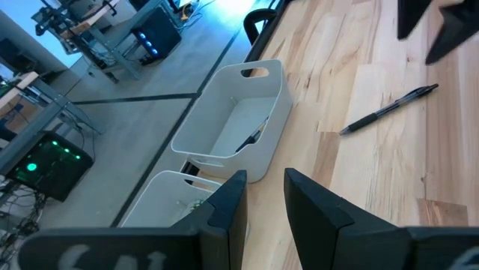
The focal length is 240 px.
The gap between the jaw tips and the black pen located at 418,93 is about 33 centimeters.
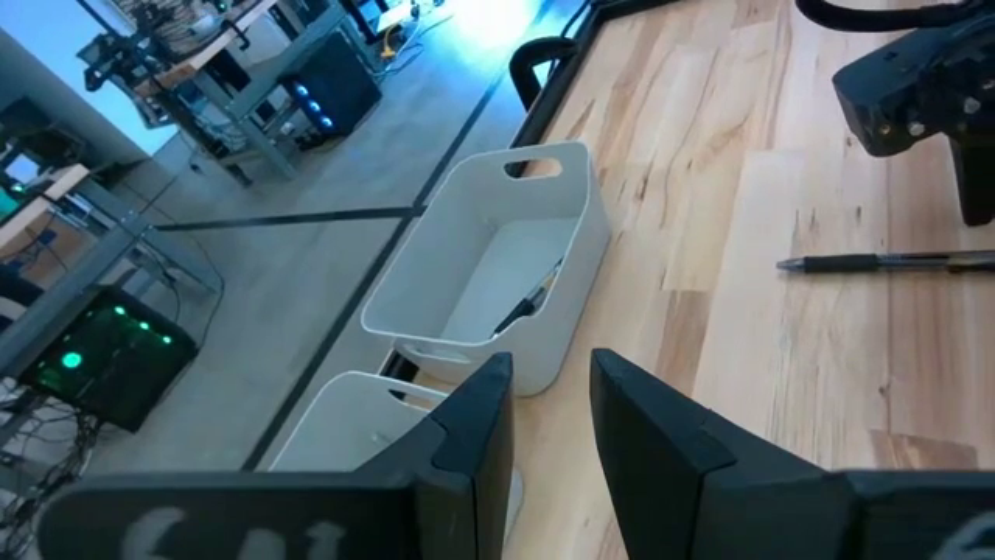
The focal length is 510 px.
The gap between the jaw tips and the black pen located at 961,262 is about 31 centimeters.
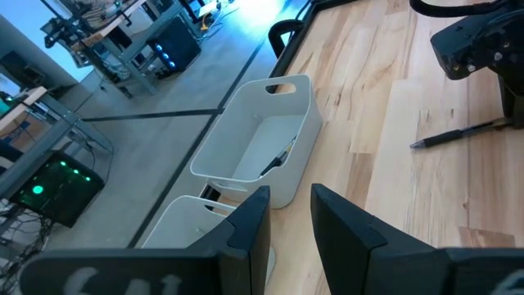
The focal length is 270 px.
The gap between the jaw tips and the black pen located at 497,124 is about 32 centimeters.
